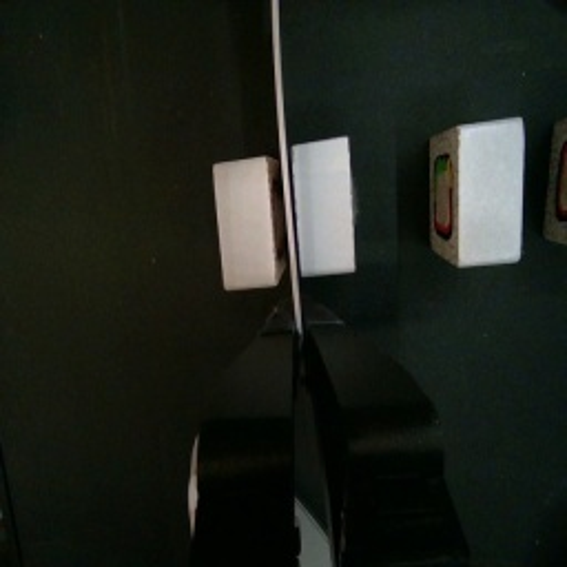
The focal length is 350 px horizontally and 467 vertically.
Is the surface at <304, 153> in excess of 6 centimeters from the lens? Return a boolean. True
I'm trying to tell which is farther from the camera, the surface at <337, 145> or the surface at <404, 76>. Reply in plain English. Of the surface at <337, 145> and the surface at <404, 76>, the more distant from the viewpoint is the surface at <404, 76>.
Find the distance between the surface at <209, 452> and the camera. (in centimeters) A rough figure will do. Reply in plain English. In this image, the depth of the surface at <209, 452> is roughly 7 centimeters.
